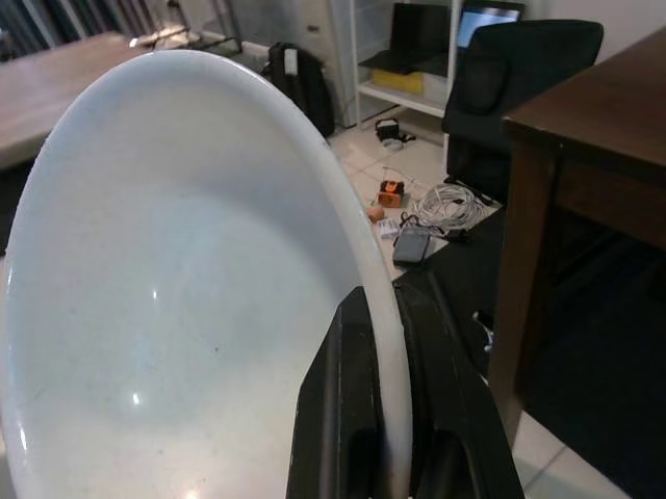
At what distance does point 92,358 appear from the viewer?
14.5 centimetres

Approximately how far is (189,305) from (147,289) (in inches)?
0.70

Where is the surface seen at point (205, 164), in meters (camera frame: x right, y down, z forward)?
(-0.036, -0.022, 0.120)

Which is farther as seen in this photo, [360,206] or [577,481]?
[577,481]

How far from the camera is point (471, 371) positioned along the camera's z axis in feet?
0.23

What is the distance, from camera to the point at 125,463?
0.14m

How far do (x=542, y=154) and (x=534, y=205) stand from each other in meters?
0.05

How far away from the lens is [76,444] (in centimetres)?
13.8

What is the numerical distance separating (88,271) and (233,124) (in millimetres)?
82

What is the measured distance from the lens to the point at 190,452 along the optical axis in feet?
0.43

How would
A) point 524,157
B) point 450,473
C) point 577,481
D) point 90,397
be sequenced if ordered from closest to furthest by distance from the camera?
point 450,473 < point 90,397 < point 524,157 < point 577,481

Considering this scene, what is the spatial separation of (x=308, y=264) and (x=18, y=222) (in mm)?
99

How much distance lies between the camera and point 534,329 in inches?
19.73

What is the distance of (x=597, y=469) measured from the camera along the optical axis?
791 millimetres

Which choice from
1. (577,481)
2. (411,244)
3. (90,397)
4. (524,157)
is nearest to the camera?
(90,397)

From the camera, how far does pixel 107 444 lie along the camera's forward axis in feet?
0.45

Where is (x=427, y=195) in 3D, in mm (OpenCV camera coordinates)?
(327, -165, 1477)

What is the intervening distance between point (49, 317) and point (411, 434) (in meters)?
0.13

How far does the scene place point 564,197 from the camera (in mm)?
376

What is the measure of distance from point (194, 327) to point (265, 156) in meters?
0.07

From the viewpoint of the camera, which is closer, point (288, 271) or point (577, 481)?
point (288, 271)

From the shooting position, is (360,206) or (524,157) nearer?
(360,206)

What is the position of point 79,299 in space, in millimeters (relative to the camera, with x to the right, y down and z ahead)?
(-87, 19, 144)
